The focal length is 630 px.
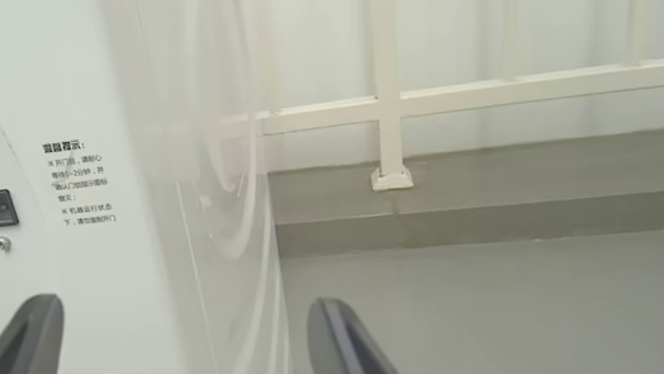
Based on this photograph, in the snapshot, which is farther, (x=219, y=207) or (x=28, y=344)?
(x=219, y=207)

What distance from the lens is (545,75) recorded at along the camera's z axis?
114.4 centimetres

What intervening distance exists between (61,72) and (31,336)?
21.5 cm

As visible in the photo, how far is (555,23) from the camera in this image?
3.695 ft

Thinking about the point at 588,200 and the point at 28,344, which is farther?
the point at 588,200

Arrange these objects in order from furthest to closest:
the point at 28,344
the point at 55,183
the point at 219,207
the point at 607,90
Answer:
the point at 607,90
the point at 219,207
the point at 55,183
the point at 28,344

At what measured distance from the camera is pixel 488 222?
3.800 ft

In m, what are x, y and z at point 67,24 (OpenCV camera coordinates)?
(-0.114, -0.072, 0.258)

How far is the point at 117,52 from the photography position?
27.0cm

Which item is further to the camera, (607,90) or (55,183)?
(607,90)

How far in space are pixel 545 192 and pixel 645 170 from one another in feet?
0.538

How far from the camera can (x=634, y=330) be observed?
92.8cm

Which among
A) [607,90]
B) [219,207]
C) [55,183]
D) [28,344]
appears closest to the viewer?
[28,344]

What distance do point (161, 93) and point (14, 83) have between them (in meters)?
0.078

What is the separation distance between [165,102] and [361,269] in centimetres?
83.4

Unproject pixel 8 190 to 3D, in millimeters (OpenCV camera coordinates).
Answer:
(-173, 2, 309)

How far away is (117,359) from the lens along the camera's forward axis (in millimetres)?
336

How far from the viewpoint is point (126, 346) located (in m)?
0.331

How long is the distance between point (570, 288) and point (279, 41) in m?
0.593

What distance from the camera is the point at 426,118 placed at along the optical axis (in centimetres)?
124.6

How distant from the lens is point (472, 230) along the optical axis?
3.806 feet

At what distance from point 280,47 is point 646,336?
26.69 inches

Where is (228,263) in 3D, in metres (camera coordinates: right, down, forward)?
(-0.075, 0.056, 0.456)
